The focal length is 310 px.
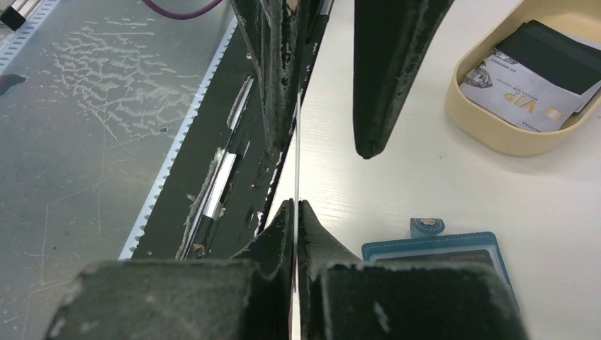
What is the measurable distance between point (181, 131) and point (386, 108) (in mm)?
297

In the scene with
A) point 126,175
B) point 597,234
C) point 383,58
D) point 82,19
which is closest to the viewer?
point 383,58

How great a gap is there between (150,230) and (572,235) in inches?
14.05

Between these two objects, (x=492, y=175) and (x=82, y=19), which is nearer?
(x=492, y=175)

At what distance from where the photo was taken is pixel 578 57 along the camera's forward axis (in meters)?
0.277

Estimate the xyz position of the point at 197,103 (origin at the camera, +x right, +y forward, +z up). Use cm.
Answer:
(-11.8, 35.5, 7.8)

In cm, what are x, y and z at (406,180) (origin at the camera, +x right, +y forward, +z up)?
(9.6, 27.2, -0.9)

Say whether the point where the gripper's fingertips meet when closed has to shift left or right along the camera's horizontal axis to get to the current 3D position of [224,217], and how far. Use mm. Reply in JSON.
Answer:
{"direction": "left", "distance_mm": 69}

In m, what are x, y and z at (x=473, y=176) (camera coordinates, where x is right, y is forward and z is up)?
(0.150, 0.263, -0.005)

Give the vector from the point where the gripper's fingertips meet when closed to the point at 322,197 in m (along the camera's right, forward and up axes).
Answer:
(0.023, 0.131, -0.007)

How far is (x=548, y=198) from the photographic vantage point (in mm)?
244

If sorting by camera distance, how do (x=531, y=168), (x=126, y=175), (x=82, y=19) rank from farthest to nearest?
(x=82, y=19), (x=126, y=175), (x=531, y=168)

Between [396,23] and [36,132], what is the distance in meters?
0.467

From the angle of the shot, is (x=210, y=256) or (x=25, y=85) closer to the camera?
(x=210, y=256)

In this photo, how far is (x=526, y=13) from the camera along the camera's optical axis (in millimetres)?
305

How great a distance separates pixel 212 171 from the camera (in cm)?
30.9

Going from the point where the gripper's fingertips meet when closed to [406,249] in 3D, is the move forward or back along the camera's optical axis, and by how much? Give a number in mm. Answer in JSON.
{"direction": "forward", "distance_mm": 92}

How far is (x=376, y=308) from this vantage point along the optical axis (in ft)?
0.101

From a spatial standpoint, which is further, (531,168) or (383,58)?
(531,168)

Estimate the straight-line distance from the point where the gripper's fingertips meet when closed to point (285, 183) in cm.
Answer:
14.5

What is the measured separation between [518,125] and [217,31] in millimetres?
360

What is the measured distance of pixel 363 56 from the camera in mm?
97

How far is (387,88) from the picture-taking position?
0.087 metres

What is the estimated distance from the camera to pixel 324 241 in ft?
0.305

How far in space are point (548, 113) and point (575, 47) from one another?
0.082m

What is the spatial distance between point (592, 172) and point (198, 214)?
33.9 cm

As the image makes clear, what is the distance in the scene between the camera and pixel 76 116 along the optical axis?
38.2cm
